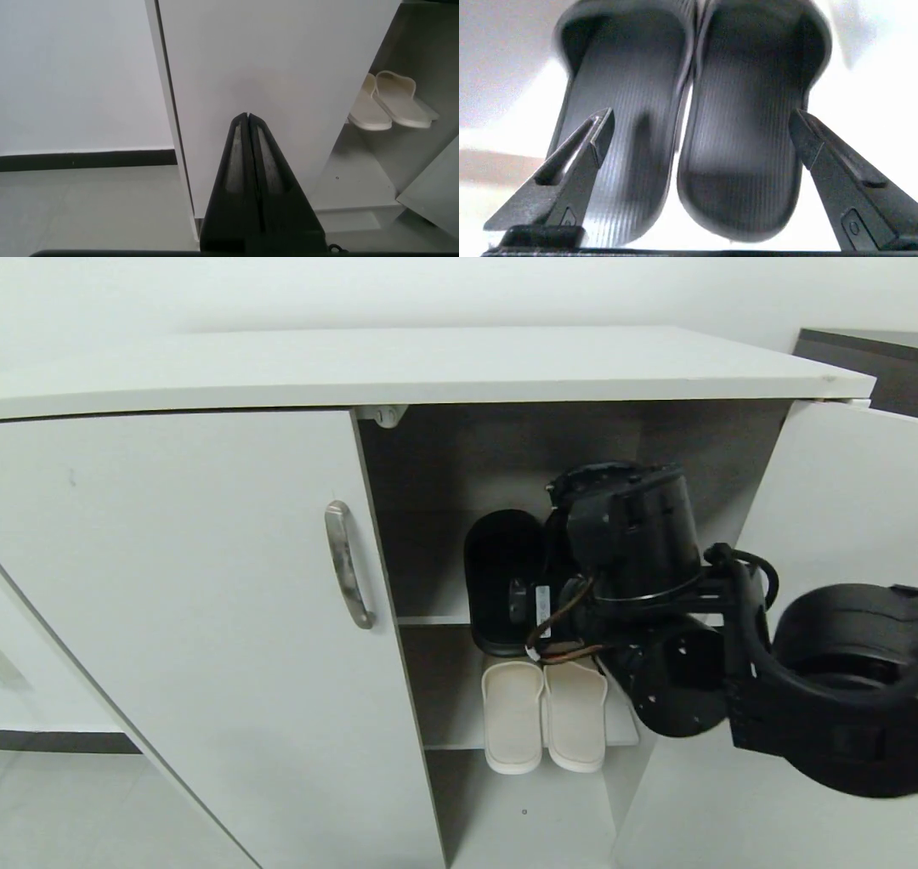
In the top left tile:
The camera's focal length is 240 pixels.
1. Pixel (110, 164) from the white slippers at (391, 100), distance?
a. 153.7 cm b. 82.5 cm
b
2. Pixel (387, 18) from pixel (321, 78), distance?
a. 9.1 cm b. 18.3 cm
a
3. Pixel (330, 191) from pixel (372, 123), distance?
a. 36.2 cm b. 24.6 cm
b
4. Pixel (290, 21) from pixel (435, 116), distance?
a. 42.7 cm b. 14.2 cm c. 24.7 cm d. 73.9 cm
a
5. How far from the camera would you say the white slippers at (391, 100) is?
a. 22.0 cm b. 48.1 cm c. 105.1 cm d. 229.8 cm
b
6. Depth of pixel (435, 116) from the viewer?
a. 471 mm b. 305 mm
a
